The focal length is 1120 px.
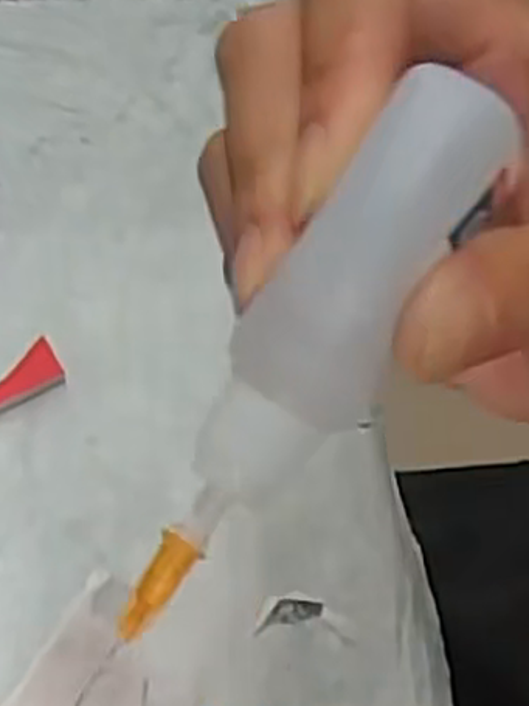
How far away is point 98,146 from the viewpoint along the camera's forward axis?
16.81 inches

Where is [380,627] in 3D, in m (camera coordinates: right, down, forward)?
(0.035, 0.082, 0.329)

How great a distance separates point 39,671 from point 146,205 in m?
0.177

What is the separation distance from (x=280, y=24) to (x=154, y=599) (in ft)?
0.296

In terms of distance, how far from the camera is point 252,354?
16.0cm

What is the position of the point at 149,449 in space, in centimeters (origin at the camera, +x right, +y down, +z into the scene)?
(-3.7, 3.1, 35.8)

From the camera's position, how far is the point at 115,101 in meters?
0.435

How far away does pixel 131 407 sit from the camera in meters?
0.365

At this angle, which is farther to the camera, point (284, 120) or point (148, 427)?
point (148, 427)

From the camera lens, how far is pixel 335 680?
12.65 inches

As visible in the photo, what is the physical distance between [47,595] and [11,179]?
6.44 inches

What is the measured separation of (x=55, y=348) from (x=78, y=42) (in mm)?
141

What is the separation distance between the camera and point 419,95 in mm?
156

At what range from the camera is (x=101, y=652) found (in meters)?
0.305

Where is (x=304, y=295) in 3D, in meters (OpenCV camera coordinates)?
(0.005, -0.008, 0.155)

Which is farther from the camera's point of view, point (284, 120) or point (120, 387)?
point (120, 387)

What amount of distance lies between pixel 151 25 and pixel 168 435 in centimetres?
18.6

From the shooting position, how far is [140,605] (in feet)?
0.530

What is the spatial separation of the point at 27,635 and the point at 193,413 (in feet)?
0.296

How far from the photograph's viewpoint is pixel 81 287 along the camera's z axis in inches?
15.34
